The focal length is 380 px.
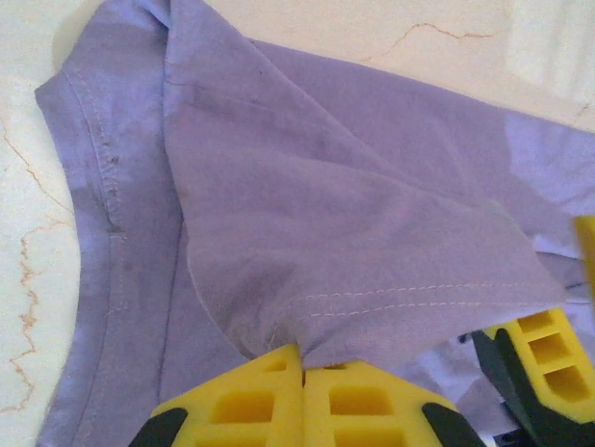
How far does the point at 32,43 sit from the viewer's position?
7.10 inches

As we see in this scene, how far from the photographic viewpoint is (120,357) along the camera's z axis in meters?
0.203

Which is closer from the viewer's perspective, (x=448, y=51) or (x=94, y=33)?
(x=94, y=33)

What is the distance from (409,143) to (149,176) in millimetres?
167

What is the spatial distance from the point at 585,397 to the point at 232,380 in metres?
0.121

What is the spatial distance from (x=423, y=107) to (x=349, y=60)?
0.061 m

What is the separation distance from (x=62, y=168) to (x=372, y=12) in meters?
0.208

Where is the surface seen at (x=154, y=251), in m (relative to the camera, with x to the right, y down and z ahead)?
(-0.078, 0.016, 0.207)

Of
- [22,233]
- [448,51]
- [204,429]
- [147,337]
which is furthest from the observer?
[448,51]

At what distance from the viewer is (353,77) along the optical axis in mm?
241

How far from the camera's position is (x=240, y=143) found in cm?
21.2

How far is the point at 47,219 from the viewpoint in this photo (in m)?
0.187

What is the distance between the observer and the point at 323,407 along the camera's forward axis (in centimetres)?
6.3

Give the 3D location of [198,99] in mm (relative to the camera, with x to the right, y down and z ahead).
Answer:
(-53, -67, 204)

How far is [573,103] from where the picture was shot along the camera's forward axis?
1.060 ft

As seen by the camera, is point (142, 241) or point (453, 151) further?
point (453, 151)

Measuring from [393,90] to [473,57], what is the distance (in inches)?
3.18

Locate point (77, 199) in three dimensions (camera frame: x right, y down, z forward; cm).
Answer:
(-11.2, -1.2, 19.1)

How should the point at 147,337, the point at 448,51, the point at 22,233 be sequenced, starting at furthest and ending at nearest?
the point at 448,51, the point at 147,337, the point at 22,233

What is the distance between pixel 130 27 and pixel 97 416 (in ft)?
0.672

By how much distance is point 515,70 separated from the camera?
0.296 m

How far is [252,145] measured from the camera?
0.214 m

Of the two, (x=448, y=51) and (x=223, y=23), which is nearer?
(x=223, y=23)
